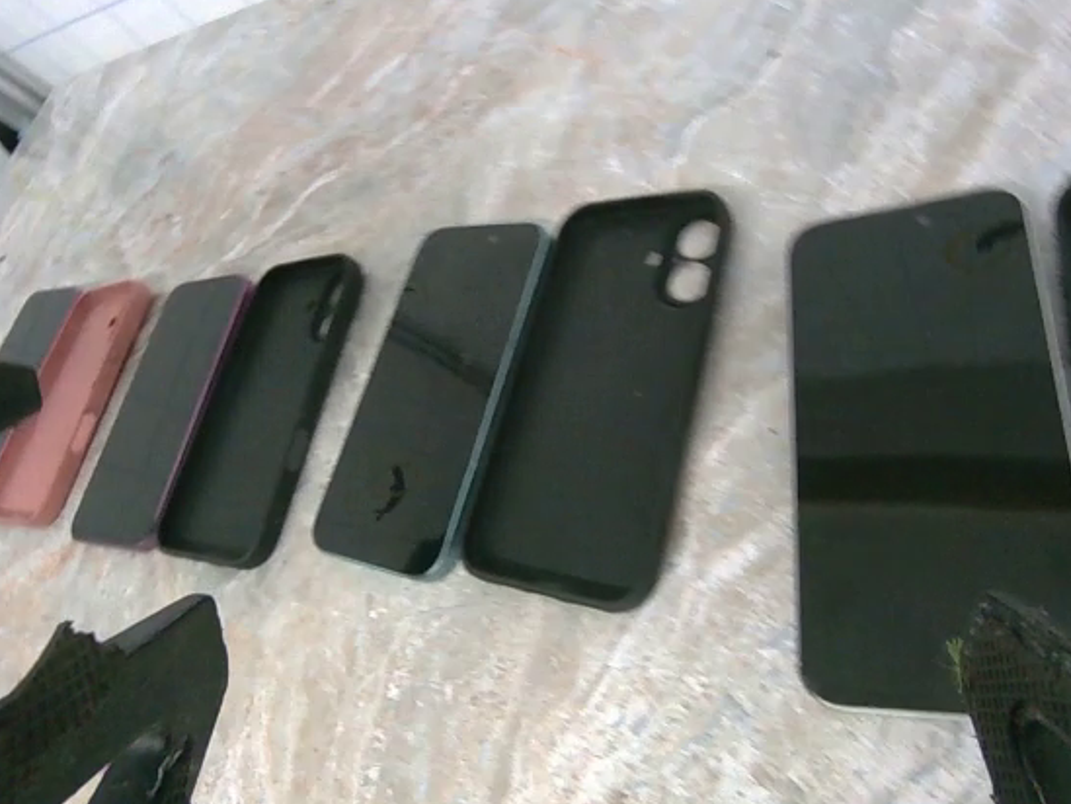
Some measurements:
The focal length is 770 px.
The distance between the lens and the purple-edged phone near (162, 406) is 38.7 cm.
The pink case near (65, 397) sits 45.1 cm from the camera.
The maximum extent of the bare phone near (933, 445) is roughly 14.3 cm.
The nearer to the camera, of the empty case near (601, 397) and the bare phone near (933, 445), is the bare phone.
